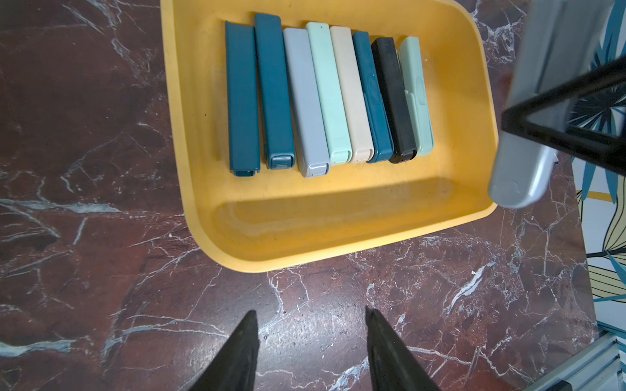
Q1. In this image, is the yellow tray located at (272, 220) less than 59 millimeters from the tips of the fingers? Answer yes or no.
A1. no

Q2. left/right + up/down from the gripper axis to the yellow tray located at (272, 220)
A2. 42 millimeters to the left; 41 millimeters down

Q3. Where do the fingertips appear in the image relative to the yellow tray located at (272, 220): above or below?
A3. below

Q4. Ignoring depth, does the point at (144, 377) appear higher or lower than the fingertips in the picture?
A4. lower

